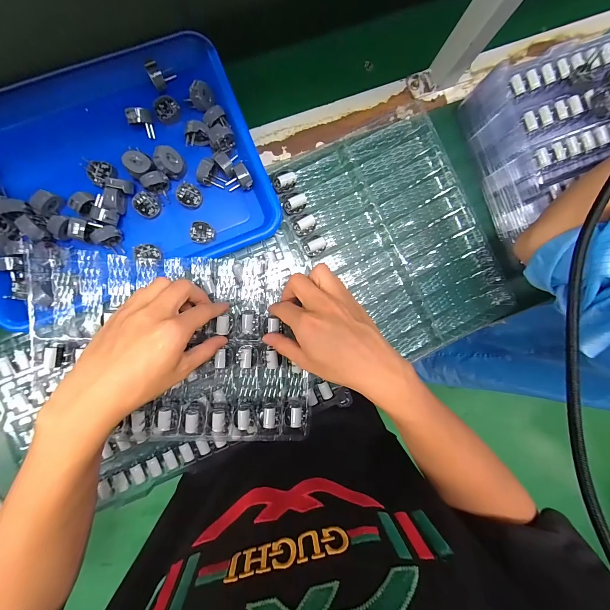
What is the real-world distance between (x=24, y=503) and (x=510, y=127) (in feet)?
1.885

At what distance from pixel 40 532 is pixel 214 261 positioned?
0.263 metres

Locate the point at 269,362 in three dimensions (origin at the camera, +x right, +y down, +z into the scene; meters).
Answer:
(-0.039, 0.064, 0.312)

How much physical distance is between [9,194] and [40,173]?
1.74 inches

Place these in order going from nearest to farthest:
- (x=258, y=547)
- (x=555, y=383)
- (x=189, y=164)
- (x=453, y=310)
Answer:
(x=258, y=547), (x=189, y=164), (x=453, y=310), (x=555, y=383)

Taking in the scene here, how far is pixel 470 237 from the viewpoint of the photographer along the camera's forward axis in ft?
1.224

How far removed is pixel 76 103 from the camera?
0.325 metres

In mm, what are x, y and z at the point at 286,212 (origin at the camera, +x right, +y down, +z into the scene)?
(-22, -112, 339)

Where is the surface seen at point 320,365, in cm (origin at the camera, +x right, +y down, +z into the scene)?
(1.4, 5.4, 25.4)

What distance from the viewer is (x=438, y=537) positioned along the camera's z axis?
0.223m

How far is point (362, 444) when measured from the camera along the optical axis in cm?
38.5

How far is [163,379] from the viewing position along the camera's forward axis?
23.2 cm

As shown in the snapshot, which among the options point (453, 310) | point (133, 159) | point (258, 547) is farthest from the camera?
point (453, 310)

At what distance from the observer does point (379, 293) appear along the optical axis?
0.363 meters

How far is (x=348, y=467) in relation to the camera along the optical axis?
1.259ft

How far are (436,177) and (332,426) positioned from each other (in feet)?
1.208

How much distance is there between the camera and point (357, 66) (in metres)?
0.378

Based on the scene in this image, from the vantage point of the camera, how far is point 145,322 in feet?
0.749

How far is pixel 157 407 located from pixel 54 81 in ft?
1.243

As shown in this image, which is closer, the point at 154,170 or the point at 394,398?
the point at 394,398

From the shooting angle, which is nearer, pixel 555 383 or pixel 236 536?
pixel 236 536

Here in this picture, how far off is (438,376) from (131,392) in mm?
701

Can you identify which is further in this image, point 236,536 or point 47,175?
point 47,175
